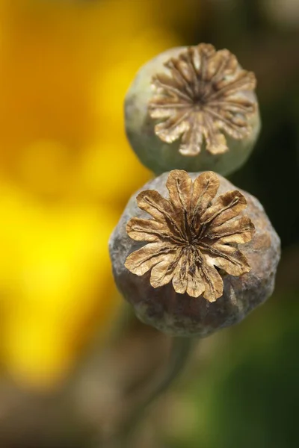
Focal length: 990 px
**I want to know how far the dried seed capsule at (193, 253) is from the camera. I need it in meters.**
0.200

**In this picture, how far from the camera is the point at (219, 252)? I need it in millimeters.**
199

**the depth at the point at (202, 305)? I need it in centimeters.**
20.8

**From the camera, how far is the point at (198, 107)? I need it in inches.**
8.8

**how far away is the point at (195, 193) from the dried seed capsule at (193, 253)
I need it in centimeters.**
1.2

